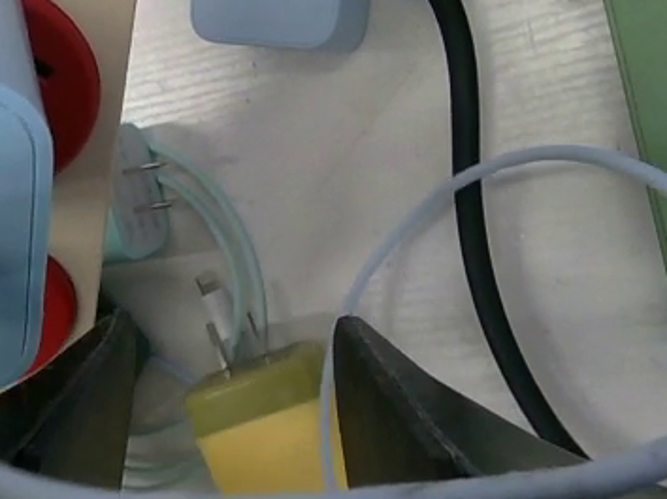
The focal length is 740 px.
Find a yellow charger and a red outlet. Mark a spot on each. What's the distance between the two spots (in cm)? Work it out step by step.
Yellow charger: pixel (255, 413), depth ≈ 21.1 cm
Red outlet: pixel (66, 68), depth ≈ 10.8 cm
Gap across the image ≈ 7.9 cm
Depth gap = 21.1 − 10.8 = 10.3 cm
Total distance = √(gap across the image² + depth gap²) = √(7.9² + 10.3²) = 13.0 cm
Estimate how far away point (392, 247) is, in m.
0.21
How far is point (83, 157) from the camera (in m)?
0.12
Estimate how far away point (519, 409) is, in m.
0.20
